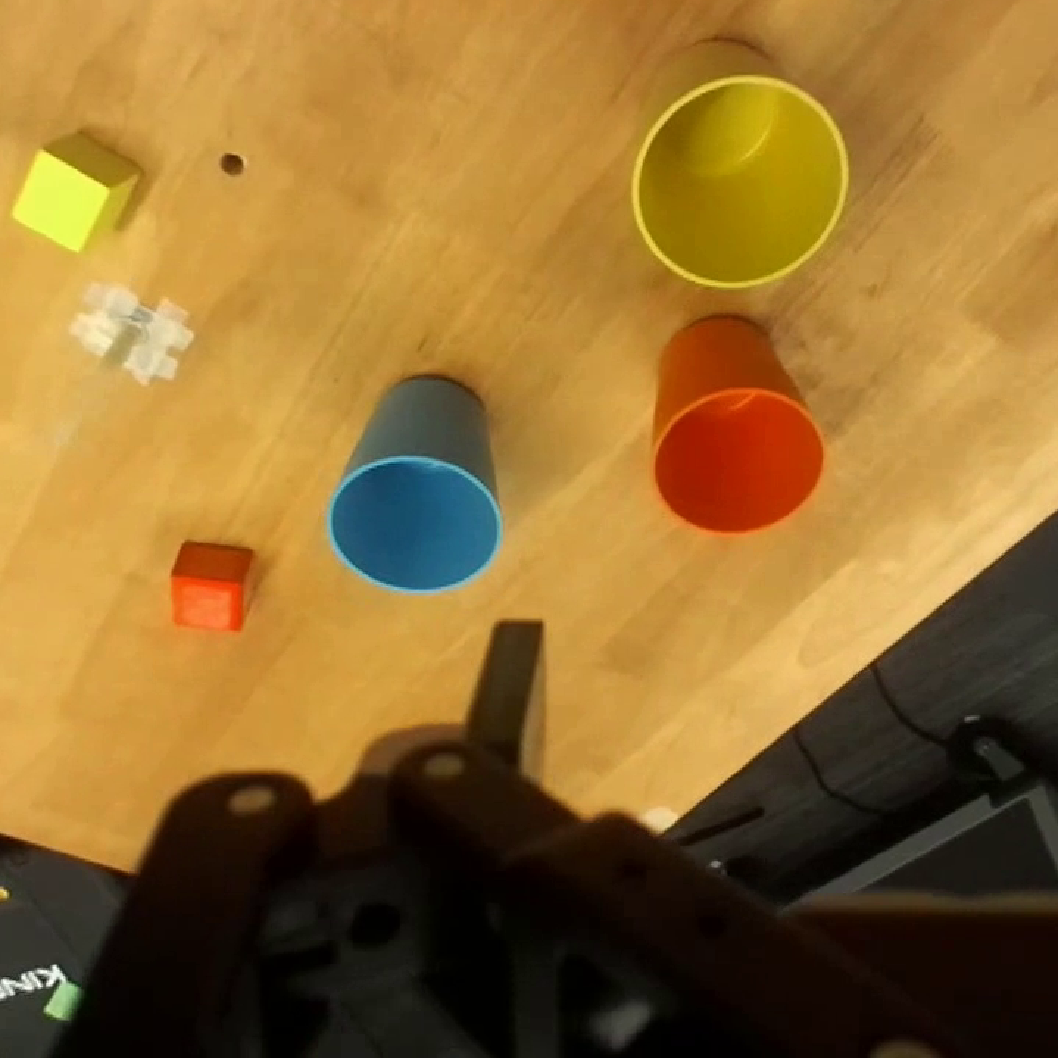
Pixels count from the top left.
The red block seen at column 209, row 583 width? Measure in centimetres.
Approximately 4 centimetres.
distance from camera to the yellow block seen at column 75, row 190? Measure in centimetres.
Approximately 43 centimetres.
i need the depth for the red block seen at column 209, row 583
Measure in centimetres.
Approximately 56 centimetres.
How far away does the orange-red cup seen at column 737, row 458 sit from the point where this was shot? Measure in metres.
Approximately 0.51 metres.
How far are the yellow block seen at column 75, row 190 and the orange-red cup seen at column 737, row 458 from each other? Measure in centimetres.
Approximately 30 centimetres.
